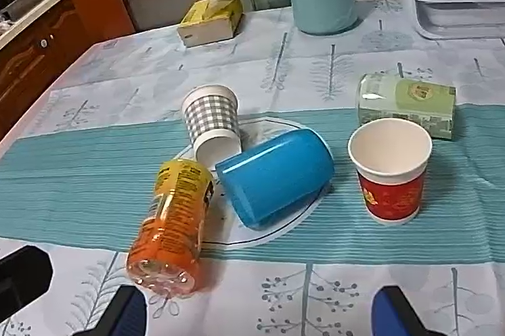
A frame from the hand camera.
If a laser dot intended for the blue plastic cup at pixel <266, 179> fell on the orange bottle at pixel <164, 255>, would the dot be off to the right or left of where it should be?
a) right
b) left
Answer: b
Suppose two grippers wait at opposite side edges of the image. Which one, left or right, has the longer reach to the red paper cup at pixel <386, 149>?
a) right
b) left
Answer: b
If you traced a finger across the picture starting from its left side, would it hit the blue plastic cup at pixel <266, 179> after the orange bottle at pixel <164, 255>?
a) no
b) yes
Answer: b
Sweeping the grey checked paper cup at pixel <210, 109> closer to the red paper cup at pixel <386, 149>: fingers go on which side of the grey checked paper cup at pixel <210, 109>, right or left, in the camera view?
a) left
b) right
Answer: a
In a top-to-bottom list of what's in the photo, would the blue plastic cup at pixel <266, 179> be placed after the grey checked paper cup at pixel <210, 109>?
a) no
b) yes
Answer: b
